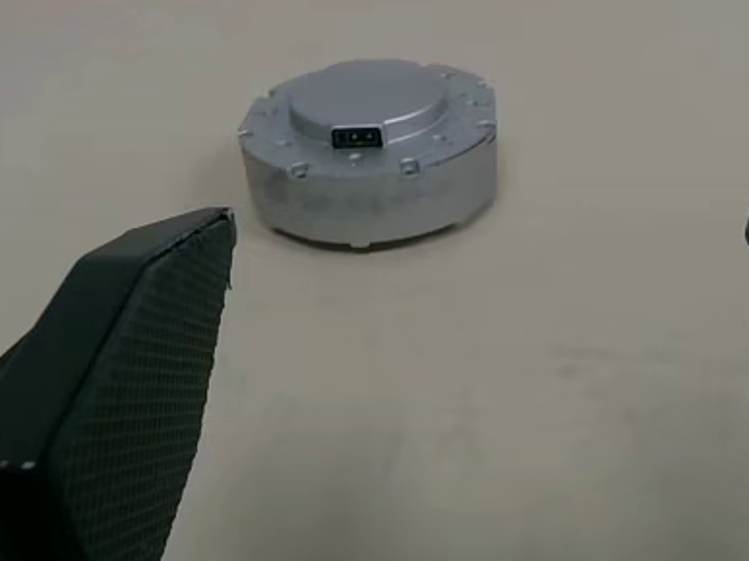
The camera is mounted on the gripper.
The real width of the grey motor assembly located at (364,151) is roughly 3.1 inches.
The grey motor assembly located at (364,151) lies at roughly 9.2 inches from the camera.
